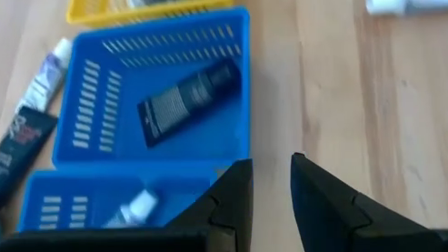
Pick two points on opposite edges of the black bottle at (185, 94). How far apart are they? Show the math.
Actual size ≈ 3.1 cm
Edge pixels: (179, 82), (197, 115)
Apparent size = √((197 - 179)² + (115 - 82)²) = 38 px
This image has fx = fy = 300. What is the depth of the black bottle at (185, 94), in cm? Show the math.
Depth = focal length · actual size / apparent size = 300 · 3.1 / 38 = 24.5 cm
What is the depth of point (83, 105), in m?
0.25
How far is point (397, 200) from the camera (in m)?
0.20
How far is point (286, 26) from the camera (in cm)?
26.2
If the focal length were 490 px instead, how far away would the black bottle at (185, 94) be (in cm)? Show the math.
Depth = focal length · actual size / apparent size = 490 · 3.1 / 38 = 40.0 cm
